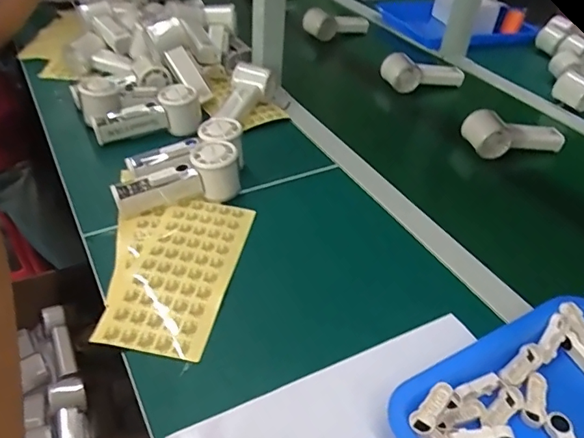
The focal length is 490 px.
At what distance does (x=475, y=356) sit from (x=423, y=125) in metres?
0.64

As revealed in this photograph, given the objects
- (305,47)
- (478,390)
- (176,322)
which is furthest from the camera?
(305,47)

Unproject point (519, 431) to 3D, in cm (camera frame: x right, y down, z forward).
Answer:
(18.8, 17.6, 40.4)

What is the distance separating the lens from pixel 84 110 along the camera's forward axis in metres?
0.74

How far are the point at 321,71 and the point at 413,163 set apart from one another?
0.35 m

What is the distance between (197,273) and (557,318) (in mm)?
359

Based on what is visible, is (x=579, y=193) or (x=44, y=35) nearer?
(x=579, y=193)

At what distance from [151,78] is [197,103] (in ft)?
0.41

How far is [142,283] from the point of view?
500mm

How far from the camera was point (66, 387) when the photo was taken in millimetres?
819

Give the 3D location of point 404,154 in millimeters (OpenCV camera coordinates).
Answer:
(231, -133, 1007)

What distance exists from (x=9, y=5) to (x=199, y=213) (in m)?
0.74

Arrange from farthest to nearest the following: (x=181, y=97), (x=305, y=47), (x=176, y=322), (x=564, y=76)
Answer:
1. (x=305, y=47)
2. (x=564, y=76)
3. (x=181, y=97)
4. (x=176, y=322)

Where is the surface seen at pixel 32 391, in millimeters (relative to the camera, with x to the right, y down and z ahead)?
(-457, 304, 860)

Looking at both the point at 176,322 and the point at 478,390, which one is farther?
the point at 176,322

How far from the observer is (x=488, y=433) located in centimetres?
38.1

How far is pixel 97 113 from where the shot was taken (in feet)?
2.41

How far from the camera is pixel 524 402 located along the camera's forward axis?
16.51 inches

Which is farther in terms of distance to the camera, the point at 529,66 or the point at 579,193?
the point at 529,66

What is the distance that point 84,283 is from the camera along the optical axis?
36.42 inches

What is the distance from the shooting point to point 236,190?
24.52 inches

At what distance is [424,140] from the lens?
3.258 ft

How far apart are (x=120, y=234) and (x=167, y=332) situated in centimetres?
15.6
